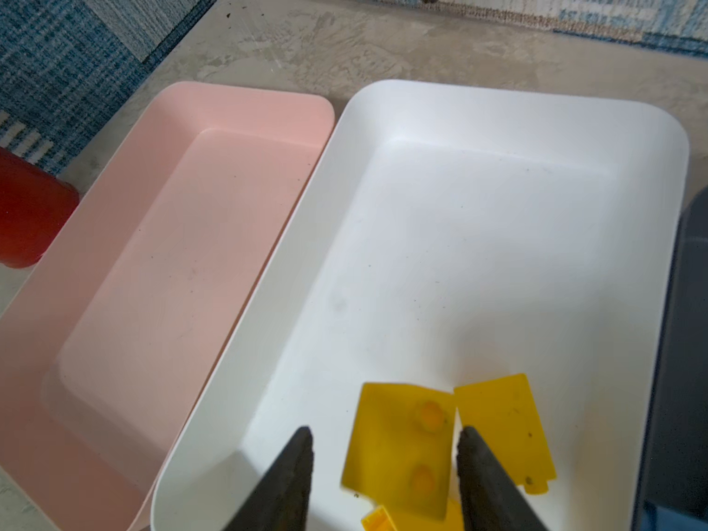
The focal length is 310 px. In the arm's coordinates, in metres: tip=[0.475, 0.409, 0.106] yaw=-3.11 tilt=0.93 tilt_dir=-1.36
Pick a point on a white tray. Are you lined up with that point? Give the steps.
White tray: pixel (476, 121)
Going straight down, the gripper lands at: (418, 445)
Offset right in the picture ≈ 0.051 m
Offset up in the picture ≈ 0.173 m
Picture right, in the arm's axes = (cos(yaw), sin(yaw)) = (cos(-3.11), sin(-3.11)) = (-1.000, -0.032)
Picture up, in the arm's axes = (-sin(yaw), cos(yaw)) = (0.032, -1.000)
Move = offset right * picture right + offset up * picture up = 0.051 * (-1.000, -0.032) + 0.173 * (0.032, -1.000) = (-0.045, -0.175) m
Goal = tip + move = (0.475, 0.409) + (-0.045, -0.175) = (0.430, 0.234) m
Distance to move = sqrt((-0.045)^2 + (-0.175)^2) = 0.181 m
Lined up (within 0.02 m)? 0.181 >= 0.02, so no
